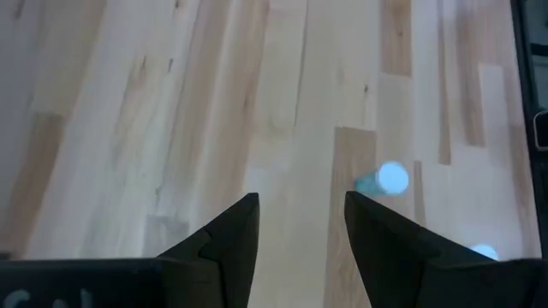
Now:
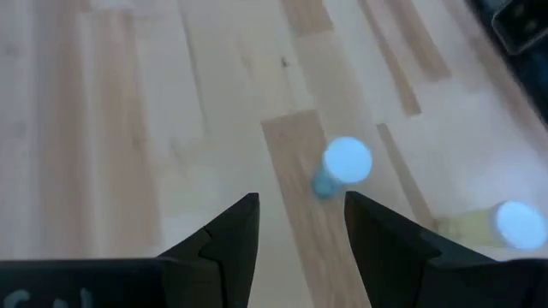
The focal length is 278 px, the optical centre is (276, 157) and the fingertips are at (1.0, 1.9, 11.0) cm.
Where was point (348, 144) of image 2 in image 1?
[397, 168]
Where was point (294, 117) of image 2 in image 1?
[359, 132]
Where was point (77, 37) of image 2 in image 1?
[226, 11]
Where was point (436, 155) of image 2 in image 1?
[447, 199]
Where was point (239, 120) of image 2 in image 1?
[320, 118]
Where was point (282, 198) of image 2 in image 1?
[331, 186]
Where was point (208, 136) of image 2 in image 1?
[296, 124]
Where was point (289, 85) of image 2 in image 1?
[364, 107]
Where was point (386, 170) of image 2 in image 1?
[410, 194]
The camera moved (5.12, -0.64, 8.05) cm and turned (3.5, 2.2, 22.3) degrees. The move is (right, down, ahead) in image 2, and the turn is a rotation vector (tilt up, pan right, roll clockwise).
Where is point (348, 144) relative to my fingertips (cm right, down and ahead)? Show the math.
Match in image 1: (397, 168)
Lens distortion: small
Corrected for the turn = (397, 168) rotated by (-3.5, -2.2, -22.3) degrees = (383, 140)
Disparity in x = 383 - 348 = 35 px
Pixels from centre = 383 - 276 = 107 px
Depth = (focal length * move right - pixels from centre * move ahead) / disparity = (278 * 5.12 - 107 * 8.05) / 35 = (1423.36 - 861.35) / 35 = 562.01 / 35 = 16.1 cm
Right of the camera = (x - centre x) * depth / focal length = (348 - 276) * 16.1 / 278 = 4.2 cm
Down from the camera = (y - centre y) * depth / focal length = (144 - 157) * 16.1 / 278 = -0.8 cm
Offset = (right, down, depth) - fingertips = (4.2, -0.8, 16.1) - (1.0, 1.9, 11.0) = (3.2, -2.7, 5.1) cm
Between the fingers? no
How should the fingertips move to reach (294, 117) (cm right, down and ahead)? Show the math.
Match in image 1: (359, 132)
Lens distortion: small
Corrected for the turn = (359, 132) rotated by (-3.5, -2.2, -22.3) degrees = (335, 122)
Disparity in x = 335 - 294 = 41 px
Pixels from centre = 335 - 276 = 59 px
Depth = (focal length * move right - pixels from centre * move ahead) / disparity = (278 * 5.12 - 59 * 8.05) / 41 = (1423.36 - 474.95) / 41 = 948.41 / 41 = 23.1 cm
Right of the camera = (x - centre x) * depth / focal length = (294 - 276) * 23.1 / 278 = 1.5 cm
Down from the camera = (y - centre y) * depth / focal length = (117 - 157) * 23.1 / 278 = -3.3 cm
Offset = (right, down, depth) - fingertips = (1.5, -3.3, 23.1) - (1.0, 1.9, 11.0) = (0.5, -5.2, 12.1) cm
Between the fingers? no
